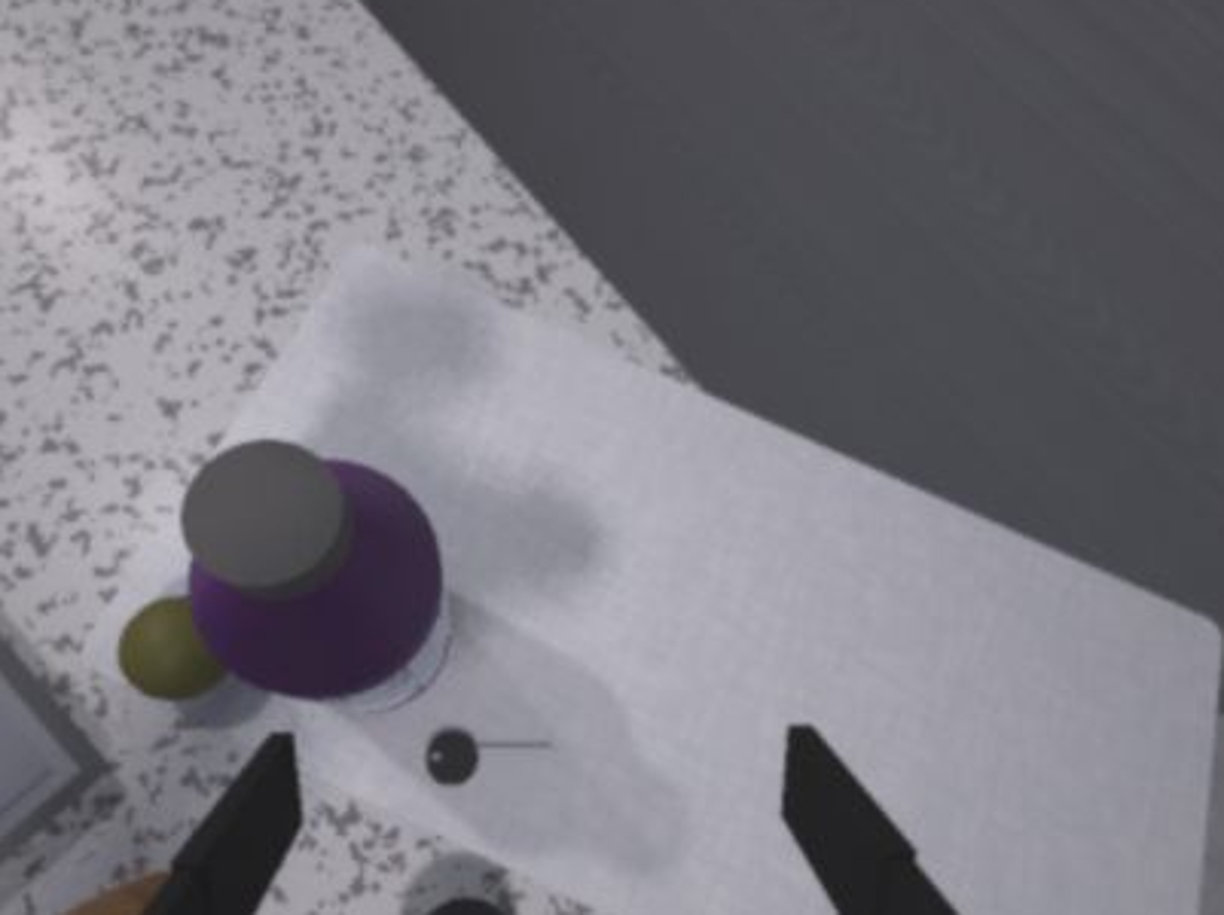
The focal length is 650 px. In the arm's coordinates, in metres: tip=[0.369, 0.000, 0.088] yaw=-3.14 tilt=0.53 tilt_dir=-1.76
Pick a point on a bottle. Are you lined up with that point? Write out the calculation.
Bottle: pixel (291, 547)
Where the gripper would land: (502, 755)
Offset right in the image ≈ -0.049 m
Offset up in the image ≈ 0.042 m
Image right, in the arm's axes = (cos(yaw), sin(yaw)) = (cos(-3.14), sin(-3.14)) = (-1.000, -0.002)
Image up, in the arm's axes = (-sin(yaw), cos(yaw)) = (0.002, -1.000)
Move = offset right * image right + offset up * image up = -0.049 * (-1.000, -0.002) + 0.042 * (0.002, -1.000) = (0.049, -0.042) m
Goal = tip + move = (0.369, 0.000) + (0.049, -0.042) = (0.418, -0.042) m
Length of the move = sqrt(0.049^2 + (-0.042)^2) = 0.065 m
Lined up (within 0.02 m)? 0.065 >= 0.02, so no
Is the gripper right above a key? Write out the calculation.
Key: pixel (468, 757)
Where the gripper would land: (502, 755)
Offset right in the image ≈ -0.014 m
Offset up in the image ≈ -0.001 m
Image right, in the arm's axes = (cos(yaw), sin(yaw)) = (cos(-3.14), sin(-3.14)) = (-1.000, -0.002)
Image up, in the arm's axes = (-sin(yaw), cos(yaw)) = (0.002, -1.000)
Move = offset right * image right + offset up * image up = -0.014 * (-1.000, -0.002) + (-0.001) * (0.002, -1.000) = (0.014, 0.001) m
Goal = tip + move = (0.369, 0.000) + (0.014, 0.001) = (0.383, 0.001) m
Length of the move = sqrt(0.014^2 + 0.001^2) = 0.014 m
Lined up (within 0.02 m)? 0.014 < 0.02, so yes
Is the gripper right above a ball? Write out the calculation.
Ball: pixel (166, 654)
Where the gripper would land: (502, 755)
Offset right in the image ≈ -0.120 m
Offset up in the image ≈ 0.036 m
Image right, in the arm's axes = (cos(yaw), sin(yaw)) = (cos(-3.14), sin(-3.14)) = (-1.000, -0.002)
Image up, in the arm's axes = (-sin(yaw), cos(yaw)) = (0.002, -1.000)
Move = offset right * image right + offset up * image up = -0.120 * (-1.000, -0.002) + 0.036 * (0.002, -1.000) = (0.120, -0.036) m
Goal = tip + move = (0.369, 0.000) + (0.120, -0.036) = (0.489, -0.036) m
Length of the move = sqrt(0.120^2 + (-0.036)^2) = 0.125 m
Lined up (within 0.02 m)? 0.125 >= 0.02, so no
